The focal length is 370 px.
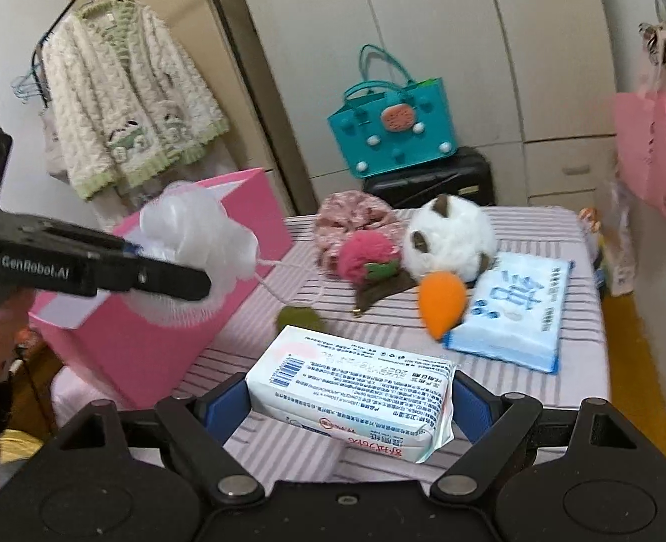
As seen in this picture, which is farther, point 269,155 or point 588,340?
point 269,155

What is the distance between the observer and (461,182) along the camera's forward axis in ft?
2.91

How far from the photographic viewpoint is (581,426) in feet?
0.21

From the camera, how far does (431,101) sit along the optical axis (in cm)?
83.5

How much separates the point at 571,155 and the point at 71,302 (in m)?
1.28

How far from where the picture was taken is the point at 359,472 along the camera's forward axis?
0.20 meters

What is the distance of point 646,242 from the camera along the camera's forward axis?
0.81 metres

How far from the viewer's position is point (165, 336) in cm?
30.9

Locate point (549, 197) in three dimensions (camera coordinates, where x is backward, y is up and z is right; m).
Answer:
(-1.058, 0.252, 0.703)

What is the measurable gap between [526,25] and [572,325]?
98.2cm

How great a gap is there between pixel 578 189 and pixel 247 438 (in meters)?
1.22

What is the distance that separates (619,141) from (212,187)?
0.97 m

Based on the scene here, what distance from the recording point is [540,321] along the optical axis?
23.2cm

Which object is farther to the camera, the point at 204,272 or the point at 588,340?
the point at 588,340

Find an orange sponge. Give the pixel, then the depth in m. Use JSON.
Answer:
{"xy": [440, 305], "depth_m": 0.264}

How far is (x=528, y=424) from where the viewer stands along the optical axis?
7.2 centimetres

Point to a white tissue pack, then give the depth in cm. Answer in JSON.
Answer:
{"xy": [352, 392], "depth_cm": 12.2}

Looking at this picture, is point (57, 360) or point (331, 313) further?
point (57, 360)

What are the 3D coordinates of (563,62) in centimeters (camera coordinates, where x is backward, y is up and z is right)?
(-80.1, 62.0, 65.7)
